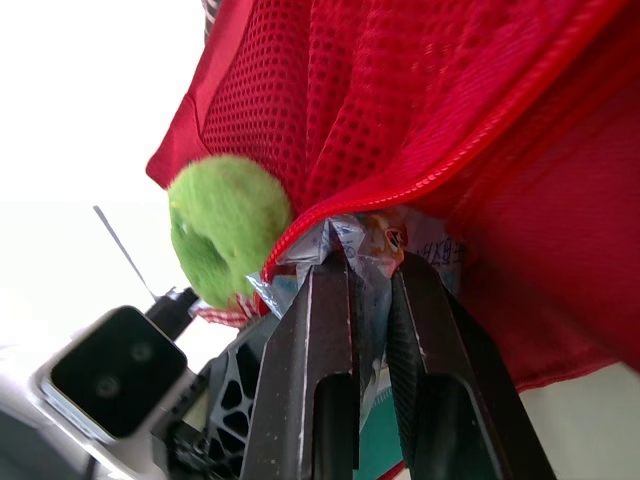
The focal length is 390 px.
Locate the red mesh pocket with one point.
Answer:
(420, 89)

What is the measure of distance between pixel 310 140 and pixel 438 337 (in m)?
0.071

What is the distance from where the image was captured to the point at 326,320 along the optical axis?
0.065 meters

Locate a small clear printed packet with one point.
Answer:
(374, 241)

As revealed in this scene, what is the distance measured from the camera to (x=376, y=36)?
92mm

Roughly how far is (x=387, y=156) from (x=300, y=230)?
0.089ft

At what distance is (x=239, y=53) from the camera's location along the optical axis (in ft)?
0.452

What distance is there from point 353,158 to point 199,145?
3.59 inches

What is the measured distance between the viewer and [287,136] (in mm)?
120

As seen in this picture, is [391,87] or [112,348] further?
[112,348]

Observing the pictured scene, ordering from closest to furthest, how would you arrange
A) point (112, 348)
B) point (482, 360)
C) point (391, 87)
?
point (482, 360), point (391, 87), point (112, 348)

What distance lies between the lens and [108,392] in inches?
6.09

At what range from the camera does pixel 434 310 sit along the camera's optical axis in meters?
0.068

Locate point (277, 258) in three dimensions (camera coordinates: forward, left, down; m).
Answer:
(0.093, 0.010, 0.004)

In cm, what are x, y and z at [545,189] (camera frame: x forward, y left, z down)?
(7.0, -4.0, -0.9)

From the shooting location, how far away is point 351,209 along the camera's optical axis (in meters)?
0.076

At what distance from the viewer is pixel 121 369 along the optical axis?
0.519ft

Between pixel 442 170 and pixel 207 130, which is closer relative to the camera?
pixel 442 170
